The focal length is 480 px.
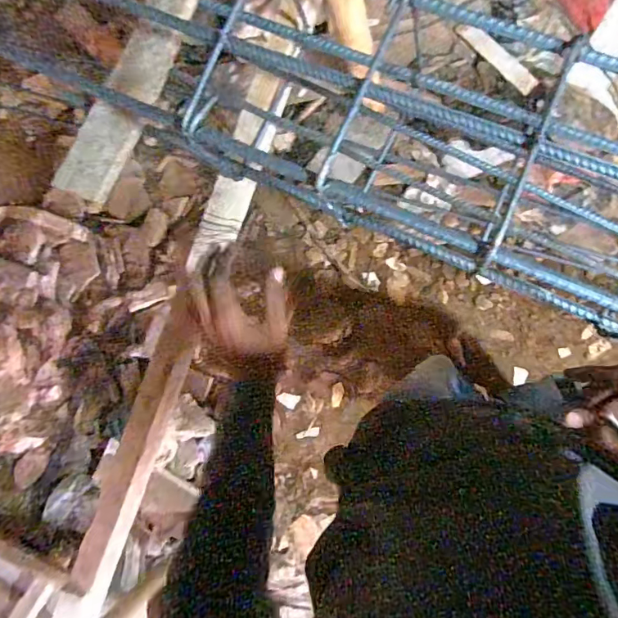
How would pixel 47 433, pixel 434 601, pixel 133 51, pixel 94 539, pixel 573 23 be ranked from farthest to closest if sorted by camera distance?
pixel 47 433 > pixel 573 23 > pixel 94 539 > pixel 133 51 > pixel 434 601

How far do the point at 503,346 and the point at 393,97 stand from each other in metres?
0.882

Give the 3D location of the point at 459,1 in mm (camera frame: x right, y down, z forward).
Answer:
(401, -820, 1169)

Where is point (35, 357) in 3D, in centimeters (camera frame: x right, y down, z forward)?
(-81.9, 13.6, 152.9)

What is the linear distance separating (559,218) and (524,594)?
0.385 meters

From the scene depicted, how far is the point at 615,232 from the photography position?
1.606ft

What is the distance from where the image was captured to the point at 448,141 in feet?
1.753

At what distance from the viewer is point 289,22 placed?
1.851ft

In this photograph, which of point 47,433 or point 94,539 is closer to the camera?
point 94,539

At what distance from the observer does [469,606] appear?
18.74 inches

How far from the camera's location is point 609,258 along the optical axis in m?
0.497

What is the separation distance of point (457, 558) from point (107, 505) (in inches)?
17.20

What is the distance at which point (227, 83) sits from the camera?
56.7 cm

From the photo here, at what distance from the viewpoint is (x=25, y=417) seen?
154.0cm

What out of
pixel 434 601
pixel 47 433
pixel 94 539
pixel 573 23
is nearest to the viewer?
pixel 434 601

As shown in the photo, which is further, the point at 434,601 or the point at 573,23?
the point at 573,23

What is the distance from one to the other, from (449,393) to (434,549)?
15.9 cm

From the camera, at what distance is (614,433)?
38.2 cm

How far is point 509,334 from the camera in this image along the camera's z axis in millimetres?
1220

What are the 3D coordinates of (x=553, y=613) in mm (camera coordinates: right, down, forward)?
(227, 278, 452)

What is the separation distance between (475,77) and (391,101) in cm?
82.2

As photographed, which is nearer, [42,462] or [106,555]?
[106,555]

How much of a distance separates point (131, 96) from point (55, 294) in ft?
3.723
